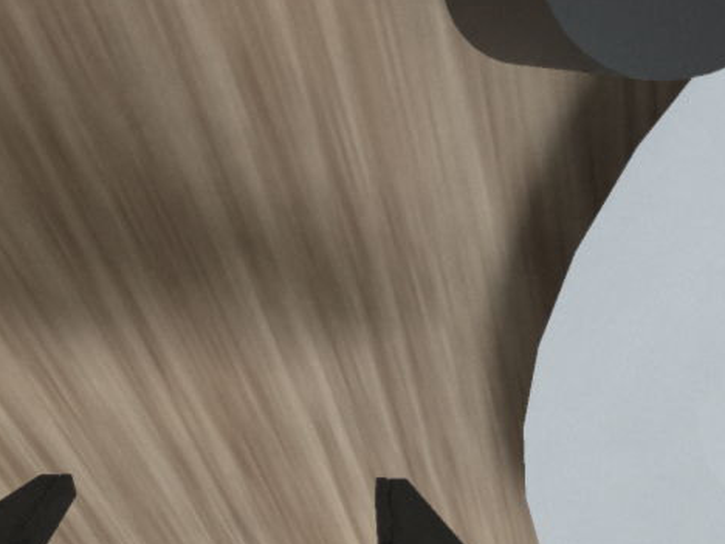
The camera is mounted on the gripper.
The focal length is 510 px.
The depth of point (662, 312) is 127 millimetres.
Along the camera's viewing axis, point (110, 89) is 110 millimetres out.
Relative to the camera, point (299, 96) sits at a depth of 112 millimetres.
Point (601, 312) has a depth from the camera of 117 millimetres.
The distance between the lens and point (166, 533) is 165 millimetres.
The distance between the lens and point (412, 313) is 136 millimetres.
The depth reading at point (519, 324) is 139 millimetres.
